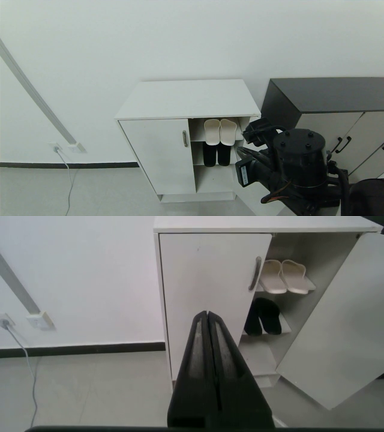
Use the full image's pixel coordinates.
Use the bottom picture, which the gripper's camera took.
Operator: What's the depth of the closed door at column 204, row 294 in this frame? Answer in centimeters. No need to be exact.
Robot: It's about 52 cm away.
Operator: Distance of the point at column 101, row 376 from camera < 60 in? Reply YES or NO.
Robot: YES
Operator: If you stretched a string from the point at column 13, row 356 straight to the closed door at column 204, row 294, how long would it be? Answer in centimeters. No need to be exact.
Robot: About 116 cm, straight-line.
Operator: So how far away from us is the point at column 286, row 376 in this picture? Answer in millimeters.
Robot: I'd say 858 mm.
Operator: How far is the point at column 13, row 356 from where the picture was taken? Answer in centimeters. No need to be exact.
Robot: The depth is 106 cm.
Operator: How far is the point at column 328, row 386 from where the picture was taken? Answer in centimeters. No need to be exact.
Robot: The depth is 73 cm.
